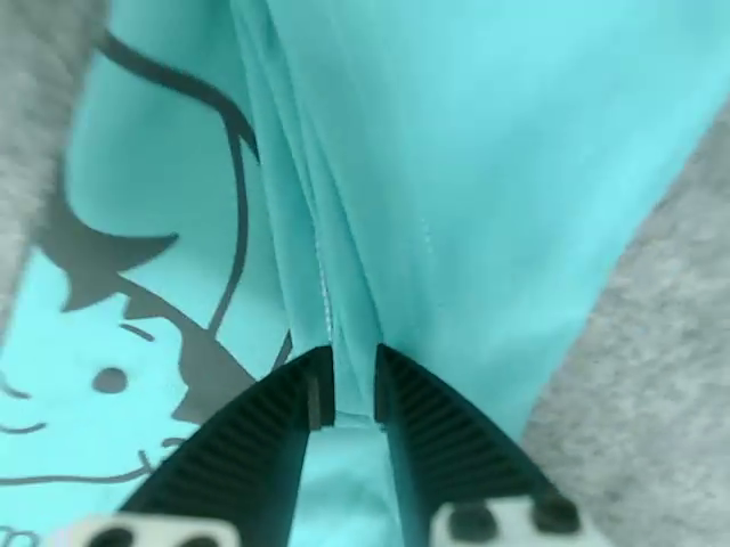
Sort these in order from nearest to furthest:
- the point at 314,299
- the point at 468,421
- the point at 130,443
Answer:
the point at 468,421
the point at 314,299
the point at 130,443

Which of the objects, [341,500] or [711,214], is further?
[341,500]

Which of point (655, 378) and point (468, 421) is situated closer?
point (468, 421)

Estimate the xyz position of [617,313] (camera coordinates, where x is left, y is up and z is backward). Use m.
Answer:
(-0.070, -0.011, -0.143)

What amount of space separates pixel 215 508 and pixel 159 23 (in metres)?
0.091

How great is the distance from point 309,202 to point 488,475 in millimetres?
68

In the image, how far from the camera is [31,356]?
0.145 meters

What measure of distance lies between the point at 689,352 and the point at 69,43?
178 millimetres

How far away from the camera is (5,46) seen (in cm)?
11.2

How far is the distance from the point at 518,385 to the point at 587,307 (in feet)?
0.092

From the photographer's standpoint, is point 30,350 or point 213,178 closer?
point 213,178

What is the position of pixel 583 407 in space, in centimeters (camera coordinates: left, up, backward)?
(-6.7, -4.0, -15.7)

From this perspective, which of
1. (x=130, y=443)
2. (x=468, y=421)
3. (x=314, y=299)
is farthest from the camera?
(x=130, y=443)

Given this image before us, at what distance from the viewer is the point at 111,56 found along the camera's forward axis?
109 millimetres

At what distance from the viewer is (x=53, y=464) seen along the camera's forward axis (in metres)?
0.156

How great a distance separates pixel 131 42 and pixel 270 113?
0.031m

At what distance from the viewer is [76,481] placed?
15.6 centimetres

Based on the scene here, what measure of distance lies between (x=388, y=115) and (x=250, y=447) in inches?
2.92

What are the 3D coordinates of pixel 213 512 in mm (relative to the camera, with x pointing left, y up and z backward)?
(24, -38, -82)

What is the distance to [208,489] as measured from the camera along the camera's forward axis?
86 mm

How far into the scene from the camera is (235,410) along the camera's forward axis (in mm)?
104

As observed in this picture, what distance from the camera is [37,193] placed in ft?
0.415

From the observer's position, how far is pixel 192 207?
4.72 inches
